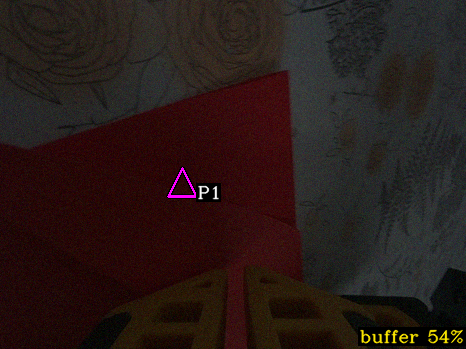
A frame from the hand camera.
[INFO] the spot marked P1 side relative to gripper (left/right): left
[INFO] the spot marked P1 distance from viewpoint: 7.9 centimetres
